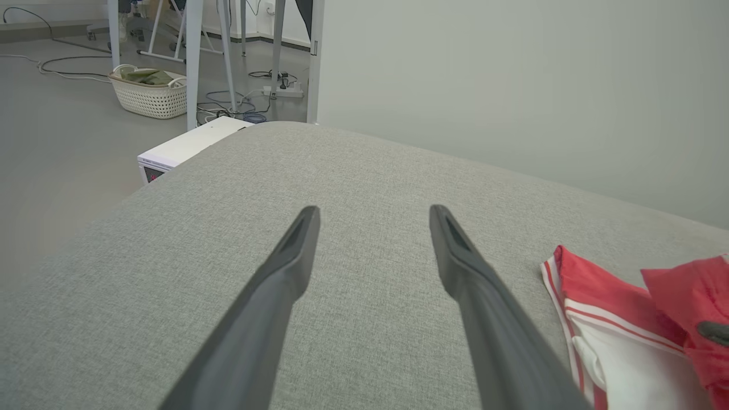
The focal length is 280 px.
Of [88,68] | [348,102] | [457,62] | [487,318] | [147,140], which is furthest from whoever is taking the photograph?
[88,68]

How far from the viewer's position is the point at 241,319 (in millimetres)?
66

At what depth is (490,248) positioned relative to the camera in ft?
0.95

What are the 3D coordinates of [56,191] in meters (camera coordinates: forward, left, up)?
(0.785, 0.922, 0.010)

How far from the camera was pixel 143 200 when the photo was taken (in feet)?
0.97

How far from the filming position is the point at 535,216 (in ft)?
1.15

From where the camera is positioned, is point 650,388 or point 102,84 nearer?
point 650,388

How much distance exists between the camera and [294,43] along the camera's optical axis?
8.643ft

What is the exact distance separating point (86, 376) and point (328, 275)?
0.17 m

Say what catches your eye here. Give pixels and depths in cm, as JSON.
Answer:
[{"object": "garment", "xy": [603, 318], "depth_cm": 22.6}, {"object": "wicker basket", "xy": [150, 94], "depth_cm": 110.8}]

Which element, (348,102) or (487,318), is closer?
(487,318)

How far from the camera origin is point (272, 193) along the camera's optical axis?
0.32 meters

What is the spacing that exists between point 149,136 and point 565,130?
1414 mm

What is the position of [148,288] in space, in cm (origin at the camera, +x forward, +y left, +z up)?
(21.0, 16.7, -7.2)

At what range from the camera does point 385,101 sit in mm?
715

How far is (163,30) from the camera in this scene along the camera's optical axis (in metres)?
2.07

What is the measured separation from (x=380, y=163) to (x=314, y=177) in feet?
0.35

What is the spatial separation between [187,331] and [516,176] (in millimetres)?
478
